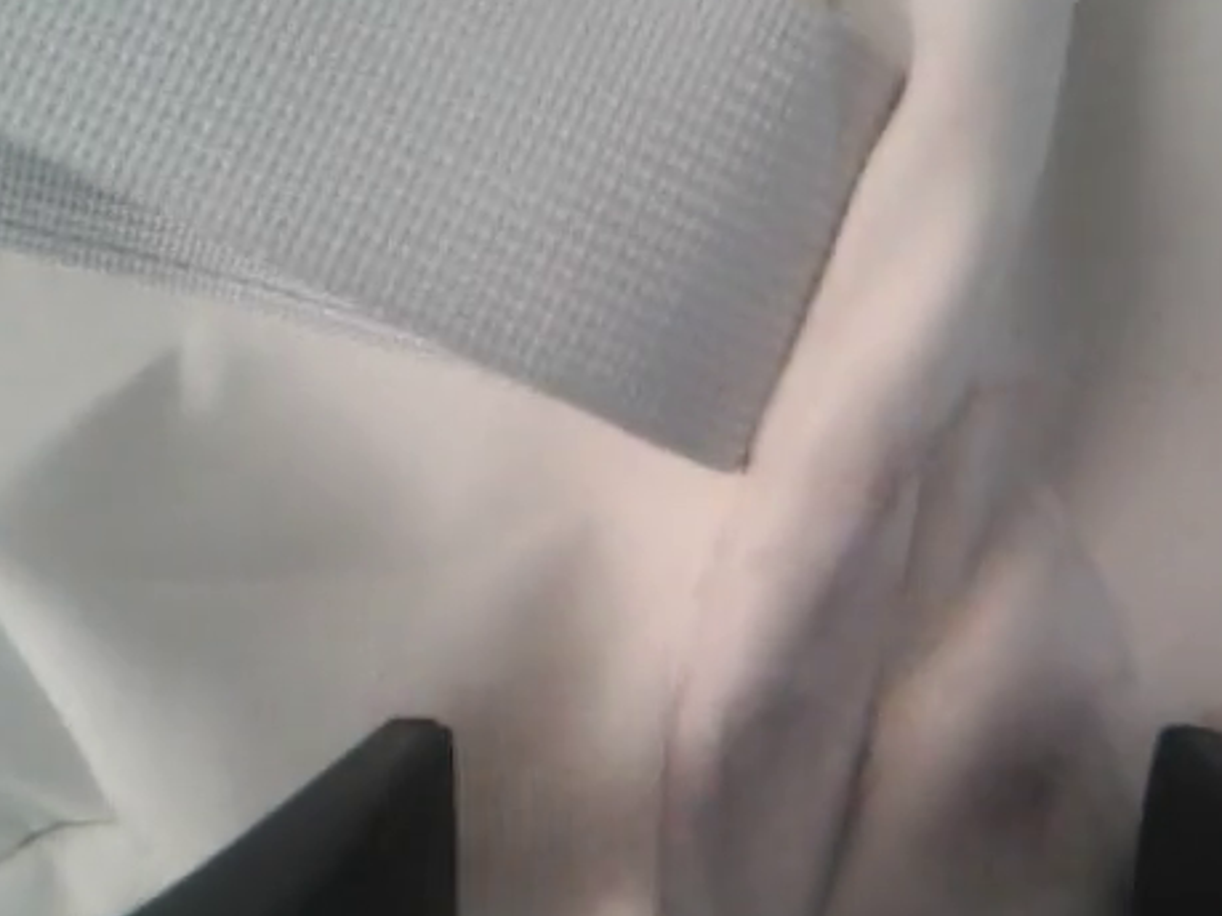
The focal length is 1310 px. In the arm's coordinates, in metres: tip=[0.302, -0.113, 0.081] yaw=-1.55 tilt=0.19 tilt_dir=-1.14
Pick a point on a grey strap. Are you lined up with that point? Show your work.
Grey strap: pixel (392, 166)
Spot straight below the gripper: (807, 804)
Gap right in the picture ≈ -0.033 m
Gap up in the picture ≈ 0.057 m
Picture right, in the arm's axes = (cos(yaw), sin(yaw)) = (cos(-1.55), sin(-1.55)) = (0.021, -1.000)
Picture up, in the arm's axes = (-sin(yaw), cos(yaw)) = (1.000, 0.021)
Move = gap right × picture right + gap up × picture up = -0.033 × (0.021, -1.000) + 0.057 × (1.000, 0.021) = (0.056, 0.034) m
Target = tip + move = (0.302, -0.113) + (0.056, 0.034) = (0.358, -0.079) m
Length of the move = √(0.056² + 0.034²) = 0.066 m
Lined up (within 0.02 m)? 0.066 ≥ 0.02, so no
